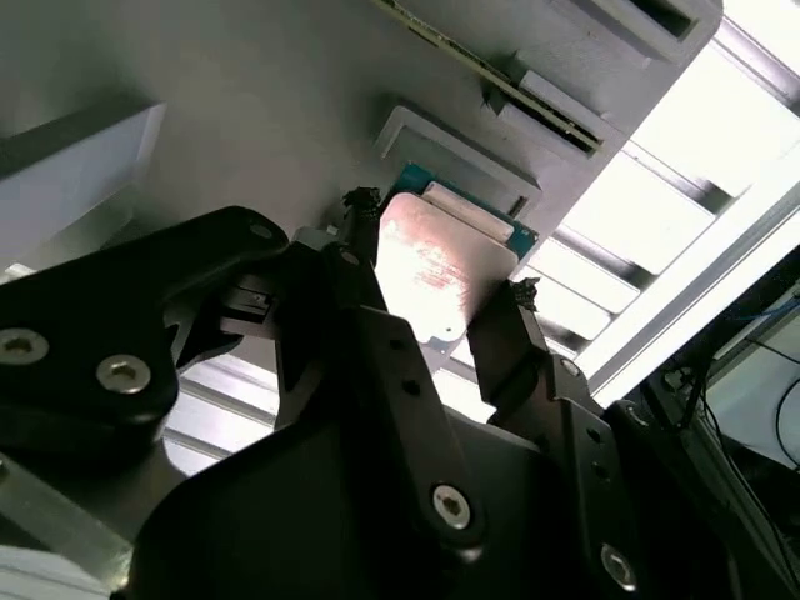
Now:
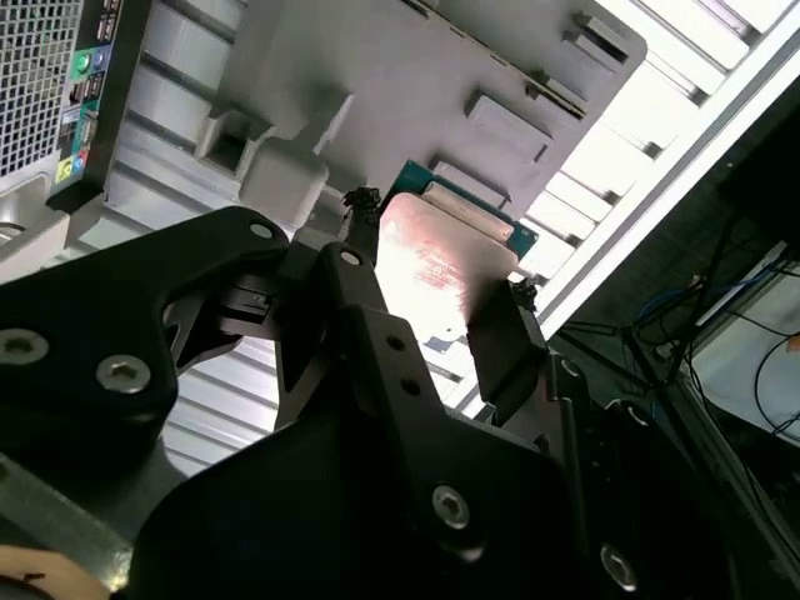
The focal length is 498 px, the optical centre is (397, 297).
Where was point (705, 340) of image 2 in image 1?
[721, 371]
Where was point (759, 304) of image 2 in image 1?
[783, 332]
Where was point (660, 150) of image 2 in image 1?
[726, 199]
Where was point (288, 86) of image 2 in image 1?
[45, 88]
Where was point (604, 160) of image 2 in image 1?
[626, 216]
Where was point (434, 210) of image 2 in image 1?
moved
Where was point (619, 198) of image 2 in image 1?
[650, 275]
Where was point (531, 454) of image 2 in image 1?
on the gripper
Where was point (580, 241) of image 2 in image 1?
[583, 339]
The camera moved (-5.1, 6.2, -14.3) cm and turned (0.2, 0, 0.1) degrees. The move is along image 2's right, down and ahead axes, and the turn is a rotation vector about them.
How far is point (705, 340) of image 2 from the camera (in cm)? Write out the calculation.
Match in image 1: (721, 371)
Lens distortion: small
Without the rotation = (721, 371) rotated by (-0.2, 0, -0.1) degrees = (721, 372)
Disparity in y = 372 − 340 = 32 px
Pixels from centre = 372 − 297 = 75 px
Depth = (focal length × move down − pixels from centre × move ahead) / disparity = (498 × 6.2 − 75 × (-14.3)) / 32 = (3087.6 − (-1072.5)) / 32 = 4160.1 / 32 = 130.0 cm
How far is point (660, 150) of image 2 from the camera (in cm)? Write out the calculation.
Match in image 1: (726, 199)
Lens distortion: small
Without the rotation = (726, 199) rotated by (-0.2, 0, -0.1) degrees = (726, 200)
Disparity in x = 726 − 660 = 66 px
Pixels from centre = 726 − 397 = 329 px
Depth = (focal length × move right − pixels from centre × move ahead) / disparity = (498 × (-5.1) − 329 × (-14.3)) / 66 = (-2539.8 − (-4704.7)) / 66 = 2164.9 / 66 = 32.8 cm
